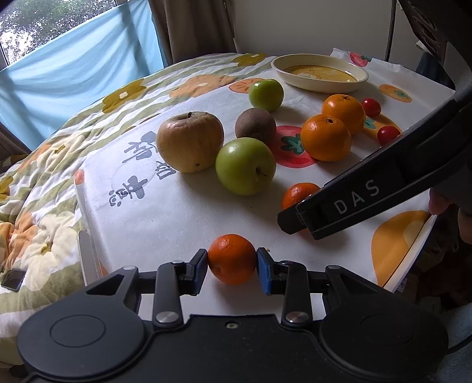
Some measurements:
If the robot picked up the cloth located at (191,29) and carried it over to the wrinkled brown apple located at (189,140), would it move up or down in the image?
A: up
B: down
B
To reach the cloth located at (191,29), which is stationary, would the green apple located at (244,164) move closer to the camera or farther from the camera?
A: farther
B: closer
A
Determine whether the cloth located at (191,29) is down or up from the kiwi located at (254,123) in the image.
A: up
B: down
A
